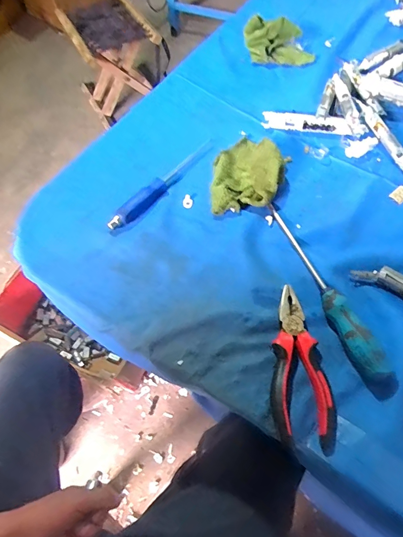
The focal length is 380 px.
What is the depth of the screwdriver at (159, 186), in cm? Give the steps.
Opposite edges: (109, 229), (210, 144)
Actual size across the line of sight ≈ 17.1 cm
Size in pixels = √((210 - 109)² + (229 - 144)²) = 132 px
Depth = focal length × actual size / size in pixels = 380 × 17.1 / 132 = 49.2 cm
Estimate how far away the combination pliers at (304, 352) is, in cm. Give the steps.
Opposite edges: (287, 284), (326, 455)
Actual size across the line of sight ≈ 17.6 cm
Size in pixels = √((326 - 287)² + (455 - 284)²) = 175 px
Depth = focal length × actual size / size in pixels = 380 × 17.6 / 175 = 38.2 cm
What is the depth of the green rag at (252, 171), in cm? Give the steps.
Opposite edges: (244, 137), (244, 206)
Actual size across the line of sight ≈ 9.0 cm
Size in pixels = 206 - 137 = 69 px
Depth = focal length × actual size / size in pixels = 380 × 9.0 / 69 = 49.6 cm
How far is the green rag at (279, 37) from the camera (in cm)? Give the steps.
Opposite edges: (249, 55), (314, 55)
Actual size across the line of sight ≈ 10.5 cm
Size in pixels = 314 - 249 = 65 px
Depth = focal length × actual size / size in pixels = 380 × 10.5 / 65 = 61.4 cm
